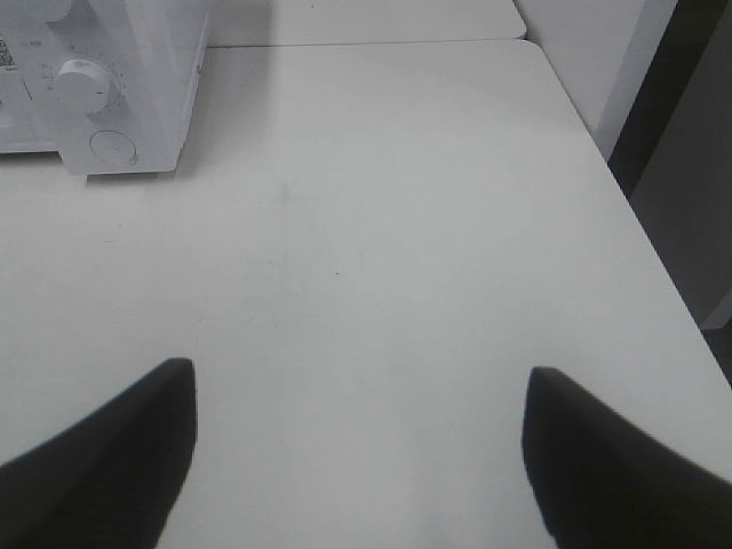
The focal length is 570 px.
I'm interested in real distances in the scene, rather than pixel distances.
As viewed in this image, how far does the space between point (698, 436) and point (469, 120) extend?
0.349m

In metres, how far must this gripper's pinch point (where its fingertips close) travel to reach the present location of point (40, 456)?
0.061

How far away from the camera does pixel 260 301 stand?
42.7 centimetres

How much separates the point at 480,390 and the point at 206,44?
48.2 cm

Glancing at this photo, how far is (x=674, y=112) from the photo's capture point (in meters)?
1.115

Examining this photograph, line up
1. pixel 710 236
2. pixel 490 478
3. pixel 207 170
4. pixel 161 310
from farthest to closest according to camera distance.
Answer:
pixel 710 236 > pixel 207 170 > pixel 161 310 > pixel 490 478

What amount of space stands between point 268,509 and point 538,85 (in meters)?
0.507

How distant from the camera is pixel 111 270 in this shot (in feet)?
1.460

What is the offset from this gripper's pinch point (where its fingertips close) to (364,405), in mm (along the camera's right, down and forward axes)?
(-2, 67, 252)

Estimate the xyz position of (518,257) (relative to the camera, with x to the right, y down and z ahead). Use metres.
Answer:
(0.122, 0.003, 0.461)

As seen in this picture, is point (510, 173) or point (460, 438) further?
point (510, 173)

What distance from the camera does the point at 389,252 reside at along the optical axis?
1.517 feet

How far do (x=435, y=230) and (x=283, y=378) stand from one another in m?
0.181

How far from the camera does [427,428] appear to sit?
36.3cm

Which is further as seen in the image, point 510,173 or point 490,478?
point 510,173

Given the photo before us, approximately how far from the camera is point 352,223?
483 millimetres

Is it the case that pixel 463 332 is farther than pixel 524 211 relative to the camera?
No

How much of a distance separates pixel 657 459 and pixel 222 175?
1.574ft

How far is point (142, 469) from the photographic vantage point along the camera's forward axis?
0.090m

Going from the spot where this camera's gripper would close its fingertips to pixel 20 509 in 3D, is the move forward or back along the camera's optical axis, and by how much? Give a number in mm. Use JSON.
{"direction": "back", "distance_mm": 57}

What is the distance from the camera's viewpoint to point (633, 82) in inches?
21.07

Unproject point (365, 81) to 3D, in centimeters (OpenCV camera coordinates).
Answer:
(-0.2, -18.8, 62.6)

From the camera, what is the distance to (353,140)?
560 mm

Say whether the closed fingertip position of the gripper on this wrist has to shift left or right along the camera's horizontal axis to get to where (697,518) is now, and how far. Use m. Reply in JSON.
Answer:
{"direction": "right", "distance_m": 0.039}

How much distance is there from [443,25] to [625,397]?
505mm

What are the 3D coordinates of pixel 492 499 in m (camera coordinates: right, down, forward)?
(0.073, 0.143, 0.335)

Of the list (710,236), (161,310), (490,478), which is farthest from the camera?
(710,236)
